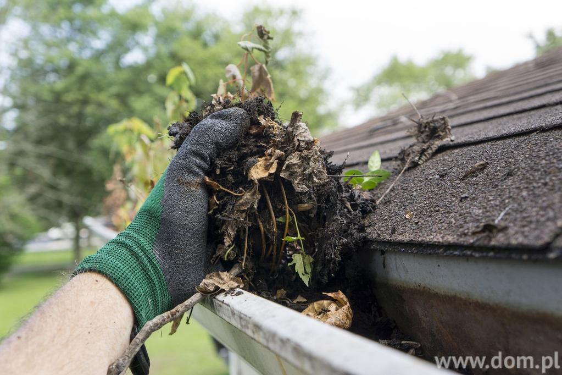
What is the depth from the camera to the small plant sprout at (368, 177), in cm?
44.2
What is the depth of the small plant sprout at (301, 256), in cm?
38.2
